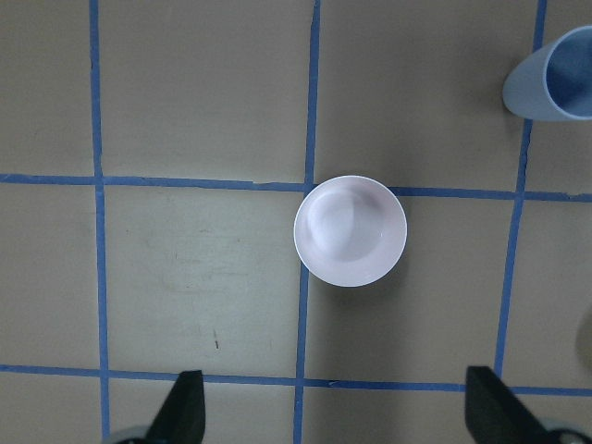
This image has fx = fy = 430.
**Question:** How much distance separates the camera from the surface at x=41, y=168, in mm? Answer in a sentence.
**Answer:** The surface at x=41, y=168 has a depth from the camera of 489 millimetres.

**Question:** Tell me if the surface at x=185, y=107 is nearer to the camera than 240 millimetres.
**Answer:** no

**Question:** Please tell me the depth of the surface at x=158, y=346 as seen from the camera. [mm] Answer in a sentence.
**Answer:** From the viewpoint of this photo, the surface at x=158, y=346 is 520 millimetres away.

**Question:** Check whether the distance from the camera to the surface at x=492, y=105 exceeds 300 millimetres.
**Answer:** yes

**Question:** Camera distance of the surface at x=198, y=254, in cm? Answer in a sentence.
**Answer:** The range from the camera to the surface at x=198, y=254 is 50.2 centimetres.

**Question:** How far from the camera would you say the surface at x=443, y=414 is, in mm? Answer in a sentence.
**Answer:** Relative to the camera, the surface at x=443, y=414 sits at a depth of 530 millimetres.

